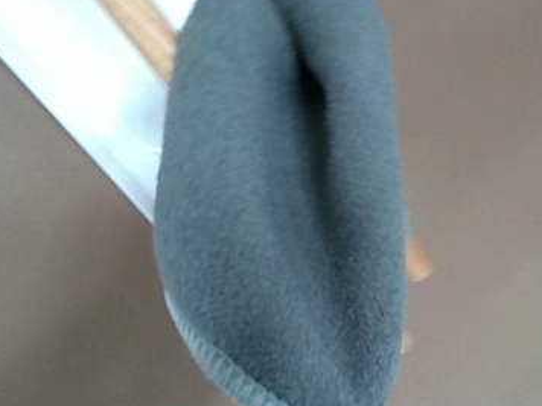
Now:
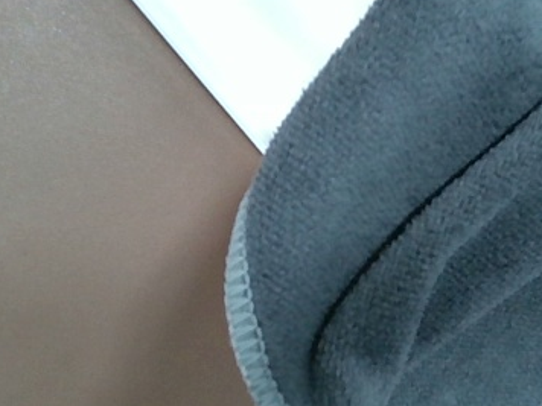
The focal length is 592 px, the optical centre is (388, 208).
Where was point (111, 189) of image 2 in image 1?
out of view
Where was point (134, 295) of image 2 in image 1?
out of view
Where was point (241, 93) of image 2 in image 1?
[83, 117]
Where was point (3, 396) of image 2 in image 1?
out of view
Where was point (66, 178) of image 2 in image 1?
out of view
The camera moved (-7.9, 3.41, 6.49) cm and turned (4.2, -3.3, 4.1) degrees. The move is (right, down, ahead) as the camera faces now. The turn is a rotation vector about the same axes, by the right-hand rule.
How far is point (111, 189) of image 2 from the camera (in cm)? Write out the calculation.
Same point in image 1: out of view, so can't triangulate
Estimated depth: about 22.1 cm
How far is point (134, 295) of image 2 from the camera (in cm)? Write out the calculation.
Same point in image 1: out of view, so can't triangulate
Estimated depth: about 22.6 cm
